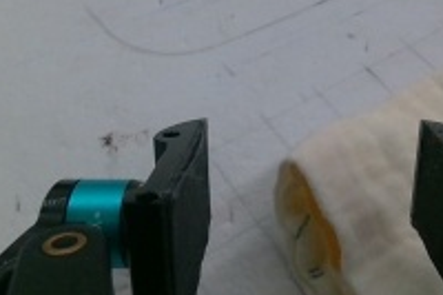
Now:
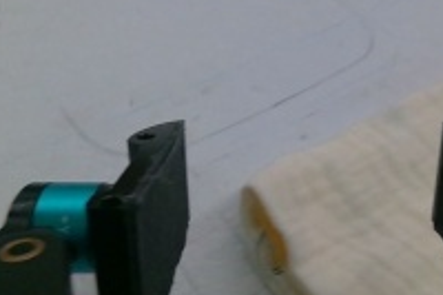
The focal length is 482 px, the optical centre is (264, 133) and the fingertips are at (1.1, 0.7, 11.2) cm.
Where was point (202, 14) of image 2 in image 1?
out of view
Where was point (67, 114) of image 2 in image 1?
[92, 12]
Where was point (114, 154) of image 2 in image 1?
[143, 52]
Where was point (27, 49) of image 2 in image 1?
out of view
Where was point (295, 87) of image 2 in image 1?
out of view
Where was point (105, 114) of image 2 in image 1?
[132, 12]
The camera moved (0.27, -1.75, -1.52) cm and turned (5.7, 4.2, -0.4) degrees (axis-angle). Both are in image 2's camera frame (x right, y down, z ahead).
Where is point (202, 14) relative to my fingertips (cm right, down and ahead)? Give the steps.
Same point in image 1: out of view, so can't triangulate
Estimated depth ≈ 22.2 cm
Right of the camera = (x - centre x) * depth / focal length = (202 - 264) * 22.2 / 482 = -2.9 cm
Down from the camera = (y - centre y) * depth / focal length = (14 - 133) * 22.2 / 482 = -5.5 cm
From the fingertips = (right, down, depth) - fingertips = (-2.9, -5.5, 22.2) - (1.1, 0.7, 11.2) = (-4.0, -6.2, 11.0) cm
Would closing now pinch that exact spot? no
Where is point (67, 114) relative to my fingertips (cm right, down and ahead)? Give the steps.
Same point in image 1: (92, 12)
Lens distortion: small
Corrected for the turn = (92, 12) rotated by (-5.7, -4.2, 0.4) degrees = (56, 58)
Disparity in y = 58 - 114 = -56 px
Pixels from centre = 58 - 133 = -75 px
Depth = (focal length * move down - pixels from centre * move ahead) / disparity = (482 * (-1.75) - (-75) * (-1.52)) / (-56) = (-843.5 - 114) / (-56) = -957.5 / (-56) = 17.1 cm
Right of the camera = (x - centre x) * depth / focal length = (67 - 264) * 17.1 / 482 = -7.0 cm
Down from the camera = (y - centre y) * depth / focal length = (114 - 133) * 17.1 / 482 = -0.7 cm
From the fingertips = (right, down, depth) - fingertips = (-7.0, -0.7, 17.1) - (1.1, 0.7, 11.2) = (-8.1, -1.4, 5.9) cm
Would closing now pinch that exact spot? no
